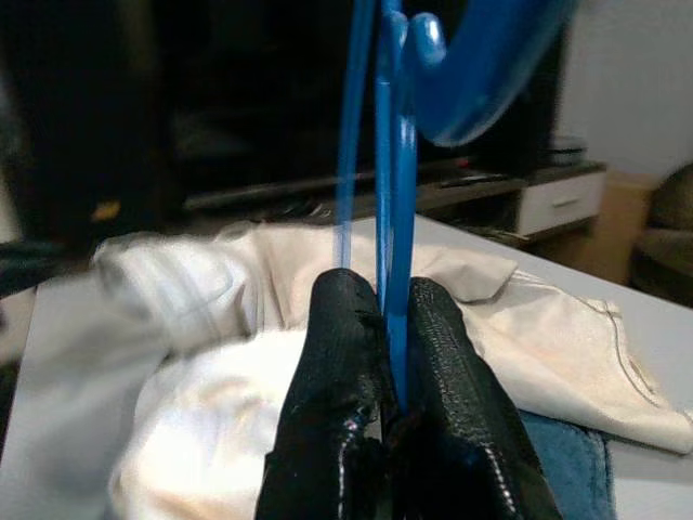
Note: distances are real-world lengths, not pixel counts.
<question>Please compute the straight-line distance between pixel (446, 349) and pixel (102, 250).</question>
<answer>Around 374 millimetres, point to point.</answer>
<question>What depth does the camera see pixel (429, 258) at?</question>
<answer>Roughly 457 millimetres from the viewpoint.</answer>
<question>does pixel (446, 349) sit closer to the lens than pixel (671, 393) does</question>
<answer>Yep.</answer>
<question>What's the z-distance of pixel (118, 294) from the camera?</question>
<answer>Its depth is about 348 millimetres.</answer>
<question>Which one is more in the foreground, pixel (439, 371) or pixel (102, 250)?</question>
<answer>The closer one is pixel (439, 371).</answer>
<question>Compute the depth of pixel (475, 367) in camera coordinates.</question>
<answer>Its depth is about 67 millimetres.</answer>
